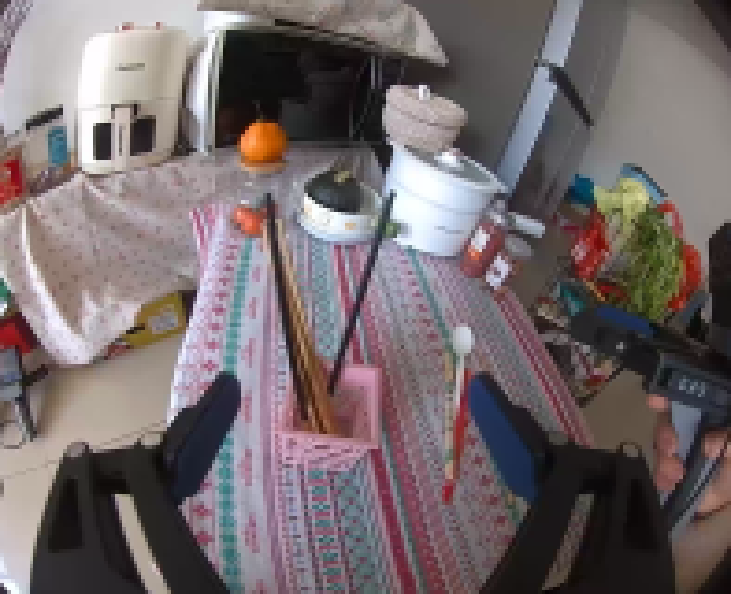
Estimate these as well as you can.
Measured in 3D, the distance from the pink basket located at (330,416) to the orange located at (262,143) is 41 centimeters.
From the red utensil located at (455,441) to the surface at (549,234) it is 223 centimeters.
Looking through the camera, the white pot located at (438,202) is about 50 centimeters away.
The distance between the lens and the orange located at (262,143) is 41 centimeters.
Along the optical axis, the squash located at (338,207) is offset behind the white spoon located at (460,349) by 7 centimeters.
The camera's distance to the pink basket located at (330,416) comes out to 25 centimeters.
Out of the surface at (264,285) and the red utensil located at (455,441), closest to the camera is the red utensil located at (455,441).
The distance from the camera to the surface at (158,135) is 41 centimeters.
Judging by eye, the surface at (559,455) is 6 centimeters from the camera.
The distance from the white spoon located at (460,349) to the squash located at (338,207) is 31 centimeters.
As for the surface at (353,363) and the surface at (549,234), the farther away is the surface at (549,234).
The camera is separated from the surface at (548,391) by 41 centimeters.
